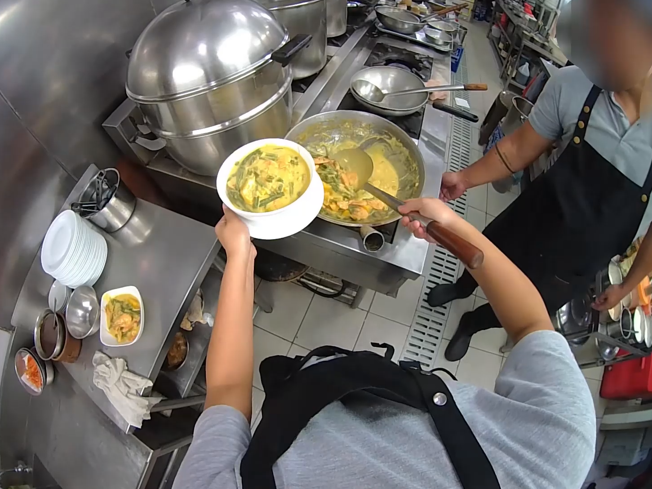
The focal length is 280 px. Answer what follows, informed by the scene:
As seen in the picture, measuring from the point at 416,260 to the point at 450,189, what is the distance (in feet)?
1.180

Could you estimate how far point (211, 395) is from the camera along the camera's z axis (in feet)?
1.100

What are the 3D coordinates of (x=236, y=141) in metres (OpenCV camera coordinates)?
(-0.220, -0.255, 0.628)

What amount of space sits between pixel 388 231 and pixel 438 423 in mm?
541

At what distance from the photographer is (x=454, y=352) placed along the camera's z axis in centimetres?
129.4

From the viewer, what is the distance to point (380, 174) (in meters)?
0.736

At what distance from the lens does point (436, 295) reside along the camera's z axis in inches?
57.24

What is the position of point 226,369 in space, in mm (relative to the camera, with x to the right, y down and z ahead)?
(-143, 185, 359)

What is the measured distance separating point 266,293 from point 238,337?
3.449ft

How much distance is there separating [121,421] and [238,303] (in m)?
0.504

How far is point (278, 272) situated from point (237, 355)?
90.8 cm

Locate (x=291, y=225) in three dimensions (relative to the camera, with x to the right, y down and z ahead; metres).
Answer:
(-0.060, -0.033, 0.487)

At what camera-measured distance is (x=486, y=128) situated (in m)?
1.806

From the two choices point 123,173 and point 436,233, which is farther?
point 123,173

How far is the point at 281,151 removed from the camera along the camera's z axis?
495mm

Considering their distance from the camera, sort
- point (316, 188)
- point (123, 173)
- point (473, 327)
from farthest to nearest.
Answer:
point (473, 327), point (123, 173), point (316, 188)

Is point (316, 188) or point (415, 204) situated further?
point (316, 188)

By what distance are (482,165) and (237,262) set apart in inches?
29.17

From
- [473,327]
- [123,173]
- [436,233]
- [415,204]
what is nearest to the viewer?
[436,233]

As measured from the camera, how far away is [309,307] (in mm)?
1433

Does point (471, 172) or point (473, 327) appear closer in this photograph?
point (471, 172)

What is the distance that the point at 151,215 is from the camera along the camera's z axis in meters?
0.691

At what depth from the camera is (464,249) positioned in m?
0.343
